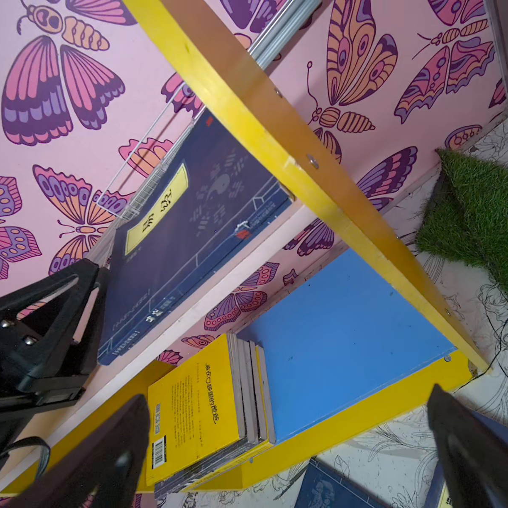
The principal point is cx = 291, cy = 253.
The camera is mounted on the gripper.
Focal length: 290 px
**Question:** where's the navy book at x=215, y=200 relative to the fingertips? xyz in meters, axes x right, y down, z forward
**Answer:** [-0.048, -0.080, 0.089]

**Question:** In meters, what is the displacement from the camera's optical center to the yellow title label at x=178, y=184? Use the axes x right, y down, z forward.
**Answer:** [-0.089, -0.049, 0.232]

